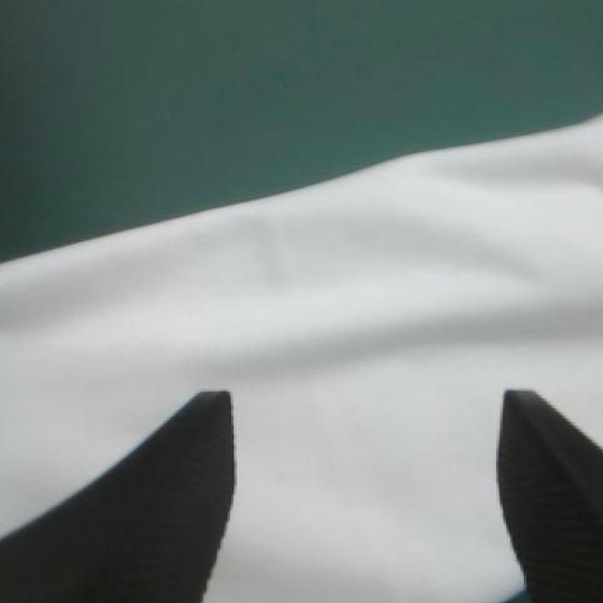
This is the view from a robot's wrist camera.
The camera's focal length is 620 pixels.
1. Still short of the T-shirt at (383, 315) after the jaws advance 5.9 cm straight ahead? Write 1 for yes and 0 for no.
1
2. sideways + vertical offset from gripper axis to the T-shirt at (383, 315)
right: 0.7 cm; down: 3.3 cm
